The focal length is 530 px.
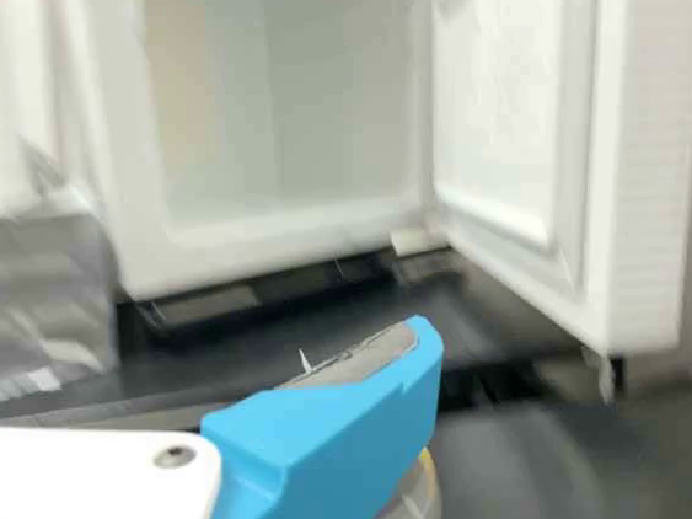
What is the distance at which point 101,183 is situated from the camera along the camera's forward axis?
1.204 feet

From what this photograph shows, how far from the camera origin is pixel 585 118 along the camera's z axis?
0.866ft

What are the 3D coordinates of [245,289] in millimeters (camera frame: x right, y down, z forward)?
(-80, 24, 422)

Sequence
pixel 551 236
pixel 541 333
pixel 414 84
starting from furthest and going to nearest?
pixel 414 84, pixel 541 333, pixel 551 236

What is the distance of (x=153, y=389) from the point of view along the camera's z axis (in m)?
0.326

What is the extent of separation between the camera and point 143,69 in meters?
0.365

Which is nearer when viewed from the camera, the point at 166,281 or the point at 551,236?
the point at 551,236

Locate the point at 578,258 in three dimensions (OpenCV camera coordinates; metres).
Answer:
(0.120, 0.000, 0.278)

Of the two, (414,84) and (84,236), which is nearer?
(84,236)

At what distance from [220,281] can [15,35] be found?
211 mm

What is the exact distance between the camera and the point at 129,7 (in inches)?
13.95

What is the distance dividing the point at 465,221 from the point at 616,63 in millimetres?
234

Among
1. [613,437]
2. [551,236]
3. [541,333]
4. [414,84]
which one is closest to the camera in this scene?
[613,437]

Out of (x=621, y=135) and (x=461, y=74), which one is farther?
(x=461, y=74)

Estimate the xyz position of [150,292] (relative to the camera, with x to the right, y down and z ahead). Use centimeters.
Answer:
(-13.9, 2.3, 38.4)

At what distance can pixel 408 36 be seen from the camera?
1.719 feet

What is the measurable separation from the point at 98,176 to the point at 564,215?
0.973 ft

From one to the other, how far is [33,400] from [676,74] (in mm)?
383

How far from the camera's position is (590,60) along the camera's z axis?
0.842 ft

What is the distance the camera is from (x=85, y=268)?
346 millimetres

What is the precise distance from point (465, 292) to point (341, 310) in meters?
0.115

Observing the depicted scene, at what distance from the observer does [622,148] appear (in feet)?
0.798

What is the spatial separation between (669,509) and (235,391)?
8.53 inches
